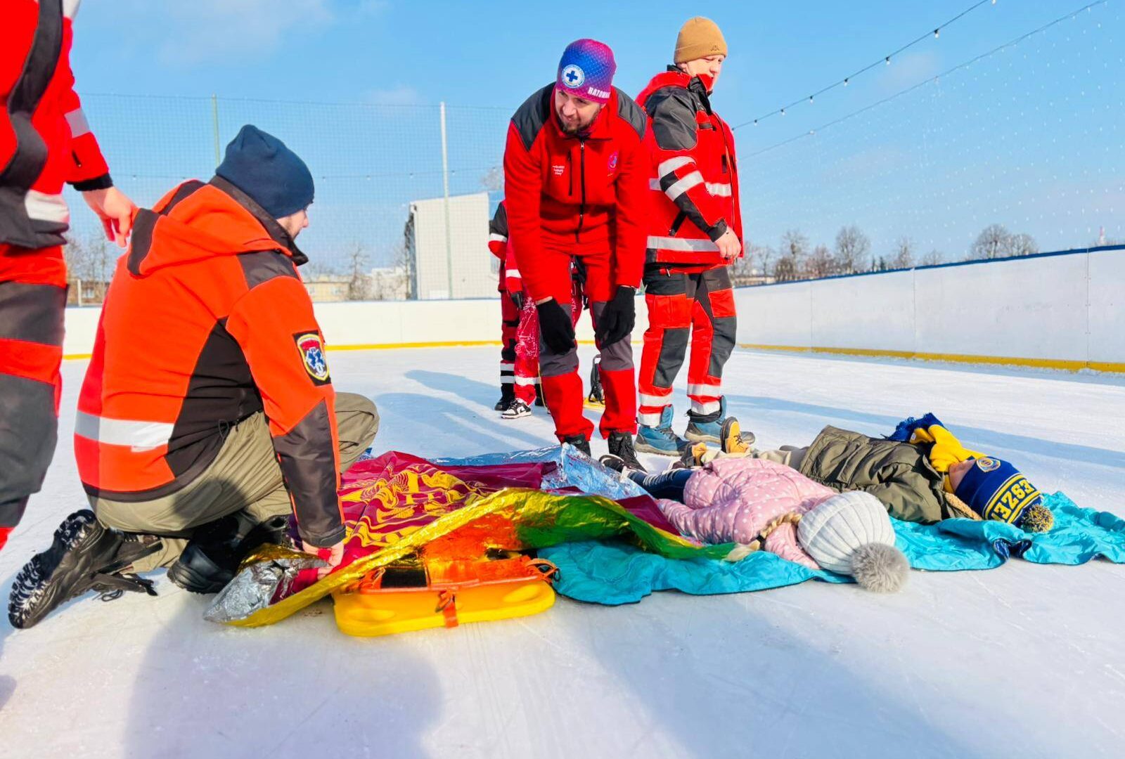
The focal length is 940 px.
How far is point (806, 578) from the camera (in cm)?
209.2
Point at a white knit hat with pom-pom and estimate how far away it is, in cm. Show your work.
Location: (855, 541)
Endpoints: (813, 509), (905, 582)
Size in pixels = √((905 − 813)² + (582 − 509)²) = 117 px
True size ≈ 26.2 cm
Distance = focal length × true size / size in pixels = 940 × 26.2 / 117 = 210.5 cm
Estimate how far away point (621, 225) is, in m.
3.152
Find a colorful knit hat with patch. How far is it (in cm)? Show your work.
Location: (1004, 495)
Endpoints: (965, 472), (1053, 524)
Size in pixels = √((1053 − 965)² + (524 − 472)²) = 102 px
True size ≈ 25.6 cm
Distance = focal length × true size / size in pixels = 940 × 25.6 / 102 = 235.9 cm
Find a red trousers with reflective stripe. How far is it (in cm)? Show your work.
Location: (566, 363)
Endpoints: (566, 253), (588, 438)
Size in pixels = √((588 − 566)² + (438 − 253)²) = 186 px
True size ≈ 63.8 cm
Distance = focal length × true size / size in pixels = 940 × 63.8 / 186 = 322.4 cm
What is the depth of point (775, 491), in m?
2.320
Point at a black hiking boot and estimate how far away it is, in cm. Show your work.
Location: (79, 568)
Endpoints: (8, 601), (153, 535)
Size in pixels = √((153 − 8)² + (601 − 535)²) = 159 px
True size ≈ 32.5 cm
Distance = focal length × true size / size in pixels = 940 × 32.5 / 159 = 192.1 cm
